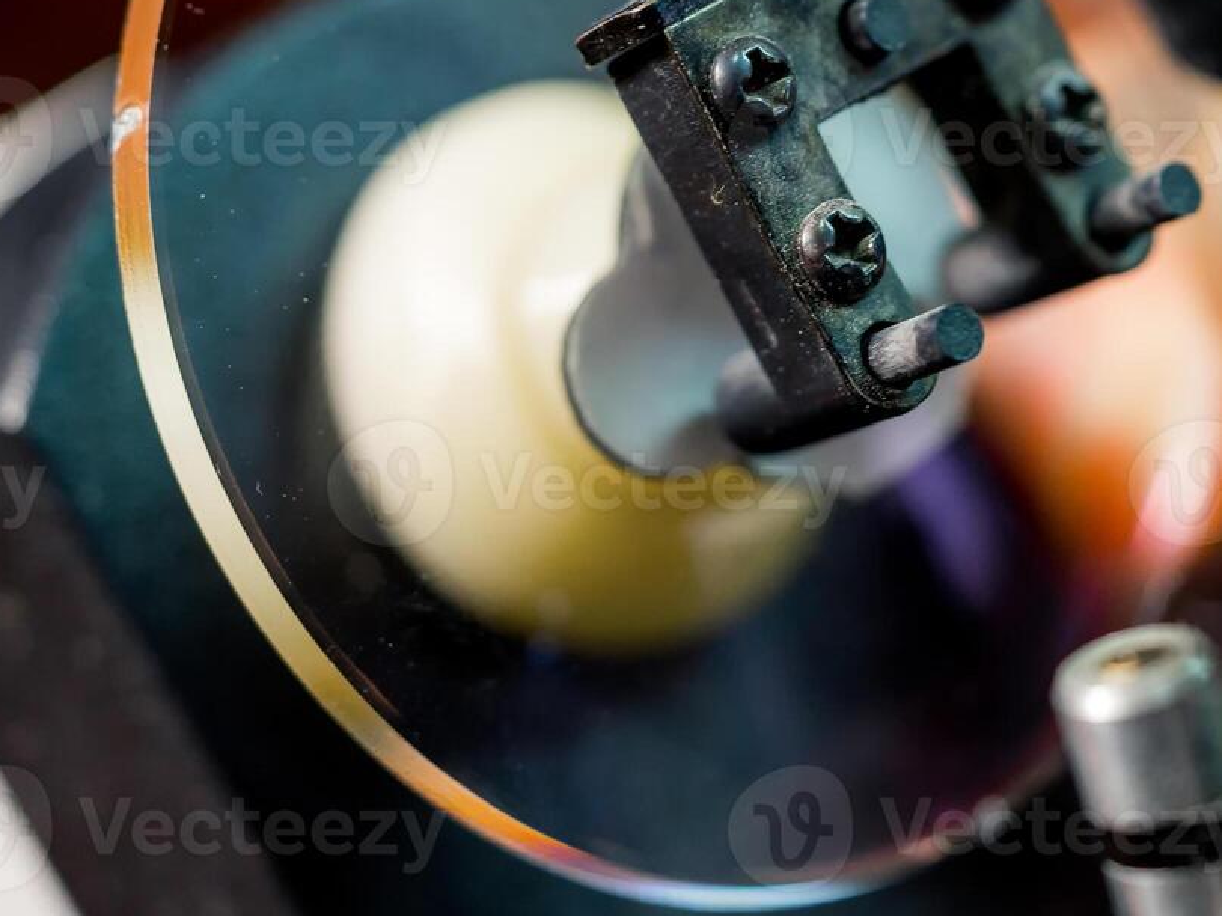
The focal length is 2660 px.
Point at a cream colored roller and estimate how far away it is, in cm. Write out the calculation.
Position in the image: (507, 403)
Edges: (427, 128), (635, 651)
Apparent span = √((635 − 427)² + (651 − 128)²) = 563 px
True span ≈ 2.8 cm
Distance = focal length × true span ÷ apparent span = 2660 × 2.8 ÷ 563 = 13.2 cm
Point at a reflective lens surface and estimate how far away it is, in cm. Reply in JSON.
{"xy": [508, 211], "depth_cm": 13.7}
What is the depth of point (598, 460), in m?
0.13
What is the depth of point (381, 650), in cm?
12.3
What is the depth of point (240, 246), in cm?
12.7
